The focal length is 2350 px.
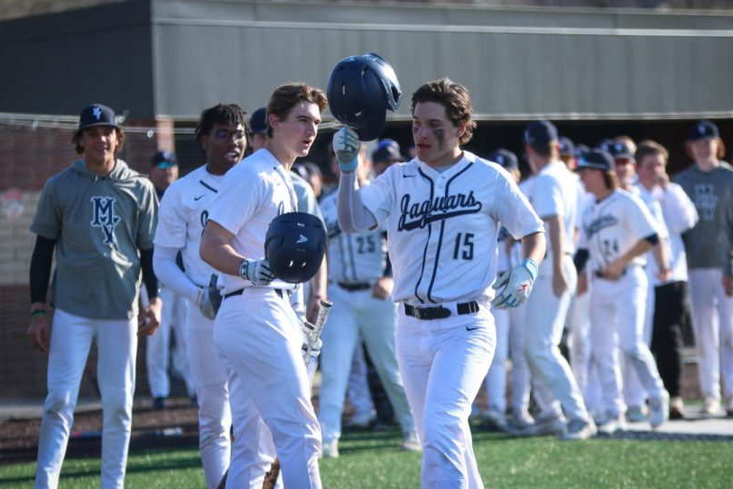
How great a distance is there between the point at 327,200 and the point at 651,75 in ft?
54.0

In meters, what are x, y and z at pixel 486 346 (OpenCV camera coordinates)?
(0.58, 0.49, 11.30)

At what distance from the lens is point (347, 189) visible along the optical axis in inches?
447

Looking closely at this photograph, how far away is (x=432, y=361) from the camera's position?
36.8 feet

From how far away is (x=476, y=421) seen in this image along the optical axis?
2177 centimetres

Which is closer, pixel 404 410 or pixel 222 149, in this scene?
pixel 222 149

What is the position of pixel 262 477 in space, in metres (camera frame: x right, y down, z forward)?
(-0.51, 1.14, 11.48)

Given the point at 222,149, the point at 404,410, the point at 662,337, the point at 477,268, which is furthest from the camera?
the point at 662,337

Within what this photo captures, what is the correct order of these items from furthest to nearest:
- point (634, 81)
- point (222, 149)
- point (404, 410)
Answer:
1. point (634, 81)
2. point (404, 410)
3. point (222, 149)

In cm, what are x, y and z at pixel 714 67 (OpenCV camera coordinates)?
(528, -268, 3565)

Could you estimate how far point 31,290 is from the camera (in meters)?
14.3

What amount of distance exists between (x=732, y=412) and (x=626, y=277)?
6.01ft

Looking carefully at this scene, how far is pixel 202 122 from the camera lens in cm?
1381

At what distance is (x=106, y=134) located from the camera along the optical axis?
14444 mm

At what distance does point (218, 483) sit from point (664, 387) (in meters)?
9.37

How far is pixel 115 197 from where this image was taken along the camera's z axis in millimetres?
14483

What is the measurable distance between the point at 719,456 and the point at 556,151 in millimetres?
3495

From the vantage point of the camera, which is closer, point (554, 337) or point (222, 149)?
point (222, 149)

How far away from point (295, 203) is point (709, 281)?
11.5 m

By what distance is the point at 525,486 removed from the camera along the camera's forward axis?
15183 mm

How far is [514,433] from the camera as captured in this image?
65.6 feet

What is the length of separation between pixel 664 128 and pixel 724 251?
54.6 ft

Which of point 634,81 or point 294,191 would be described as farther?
point 634,81
